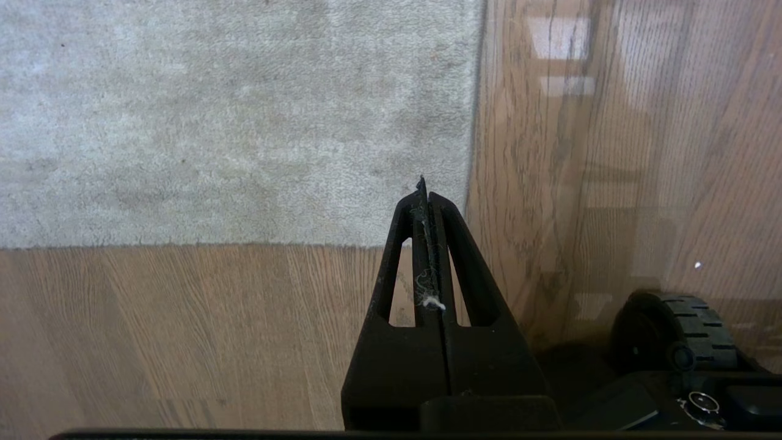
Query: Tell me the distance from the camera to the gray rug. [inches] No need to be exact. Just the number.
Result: 17
